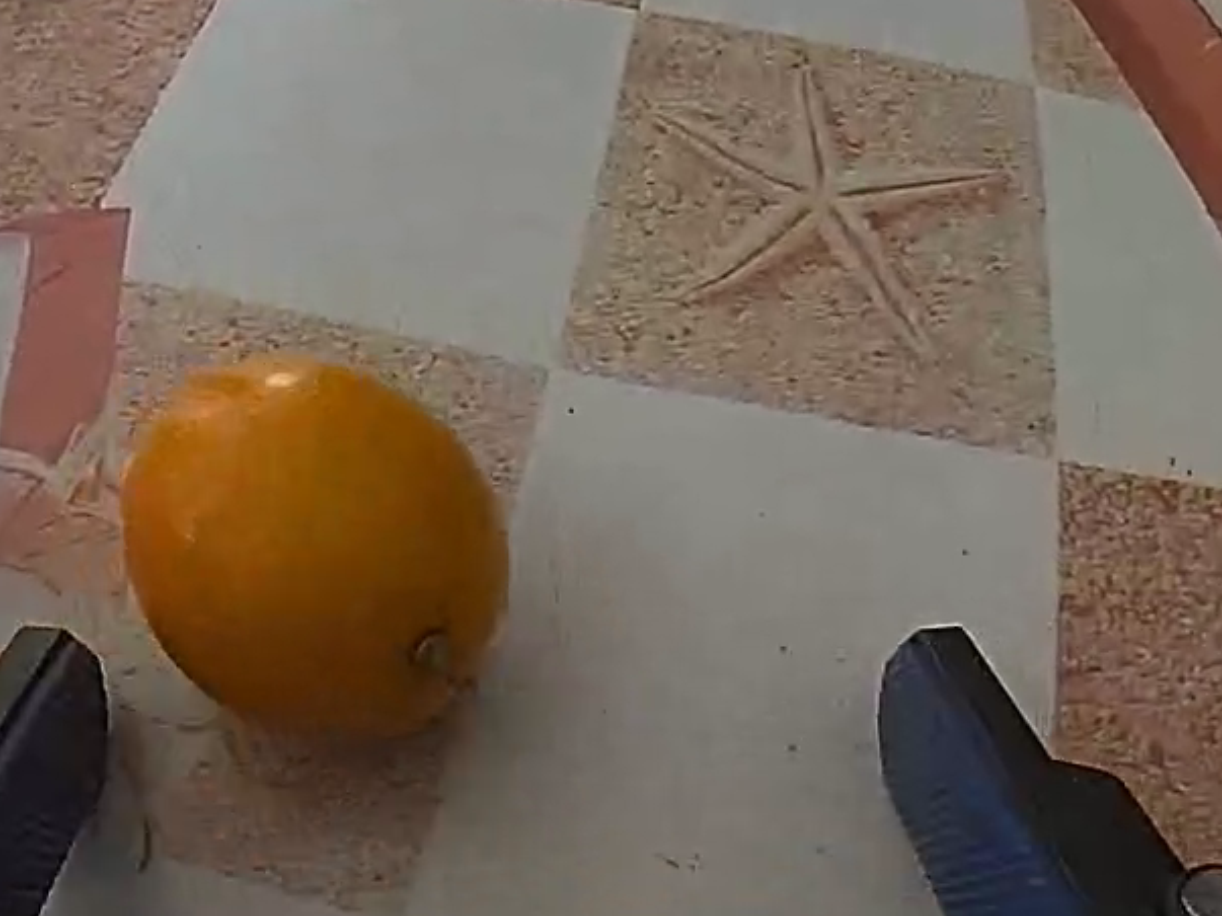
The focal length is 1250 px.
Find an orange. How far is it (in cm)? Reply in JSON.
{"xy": [313, 533], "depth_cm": 9.9}
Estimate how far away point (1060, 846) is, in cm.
7.8
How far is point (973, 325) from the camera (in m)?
0.148
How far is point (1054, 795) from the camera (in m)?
0.083
